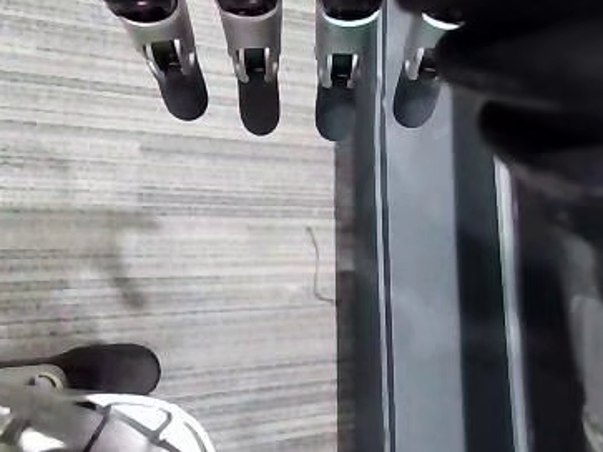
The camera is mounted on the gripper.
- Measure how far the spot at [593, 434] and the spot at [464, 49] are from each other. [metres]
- 0.082 metres
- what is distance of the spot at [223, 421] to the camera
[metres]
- 0.616 metres
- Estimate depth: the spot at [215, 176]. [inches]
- 25.5 inches
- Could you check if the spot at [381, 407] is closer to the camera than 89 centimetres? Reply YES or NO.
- YES
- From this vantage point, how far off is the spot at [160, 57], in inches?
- 5.5 inches
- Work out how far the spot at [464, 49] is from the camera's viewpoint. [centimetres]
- 7.1 centimetres
